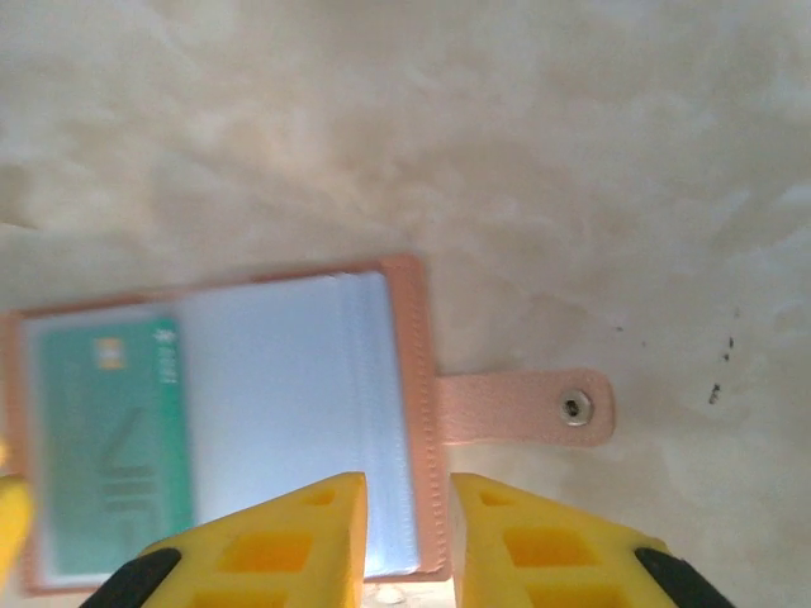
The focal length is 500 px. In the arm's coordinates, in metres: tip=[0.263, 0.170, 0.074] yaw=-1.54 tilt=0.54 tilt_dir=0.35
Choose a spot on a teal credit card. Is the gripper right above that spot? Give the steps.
Teal credit card: at (114, 450)
Going straight down, the gripper lands at: (445, 432)
Error right in the picture ≈ -0.114 m
Error up in the picture ≈ -0.008 m
Picture right, in the arm's axes = (cos(yaw), sin(yaw)) = (cos(-1.54), sin(-1.54)) = (0.031, -1.000)
Picture up, in the arm's axes = (-sin(yaw), cos(yaw)) = (1.000, 0.031)
Move = error right · picture right + error up · picture up = -0.114 · (0.031, -1.000) + (-0.008) · (1.000, 0.031) = (-0.012, 0.114) m
Goal = tip + move = (0.263, 0.170) + (-0.012, 0.114) = (0.251, 0.284) m
Length of the move = √((-0.012)² + 0.114²) = 0.115 m
Lined up (within 0.02 m)? 0.115 ≥ 0.02, so no
